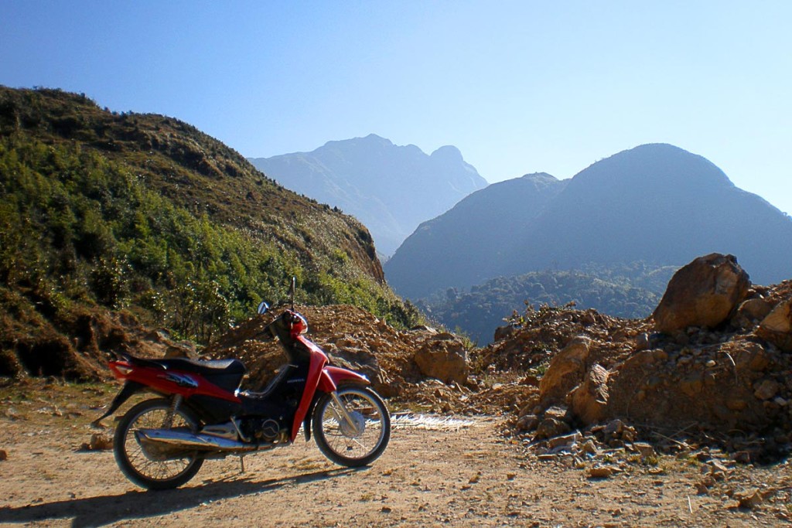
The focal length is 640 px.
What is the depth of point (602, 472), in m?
4.418
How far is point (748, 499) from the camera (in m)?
3.621
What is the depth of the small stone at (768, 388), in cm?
532.8
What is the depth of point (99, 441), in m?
6.031
